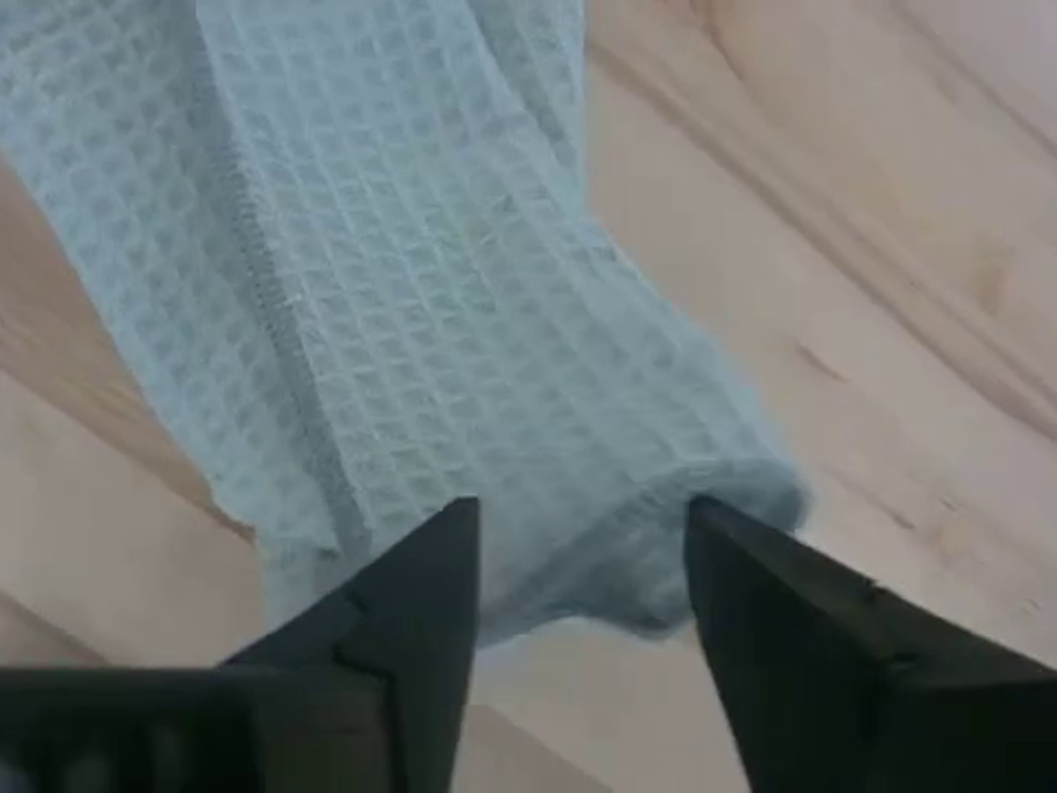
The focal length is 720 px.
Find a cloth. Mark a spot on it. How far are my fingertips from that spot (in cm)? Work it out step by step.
Where the fingertips would meet: at (584, 524), depth ≈ 10.9 cm
Cloth: at (404, 344), depth ≈ 15.7 cm
Ahead = object depth - fingertip depth = 15.7 - 10.9 = 4.8 cm
Right of the fingertips ≈ -3.5 cm
Down from the fingertips ≈ -3.1 cm
Straight-line distance = sqrt(ahead^2 + right^2 + down^2) = sqrt(4.8^2 + (-3.5)^2 + (-3.1)^2) = 6.7 cm
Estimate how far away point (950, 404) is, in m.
0.21
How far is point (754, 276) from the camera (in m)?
0.20
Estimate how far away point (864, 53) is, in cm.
20.0
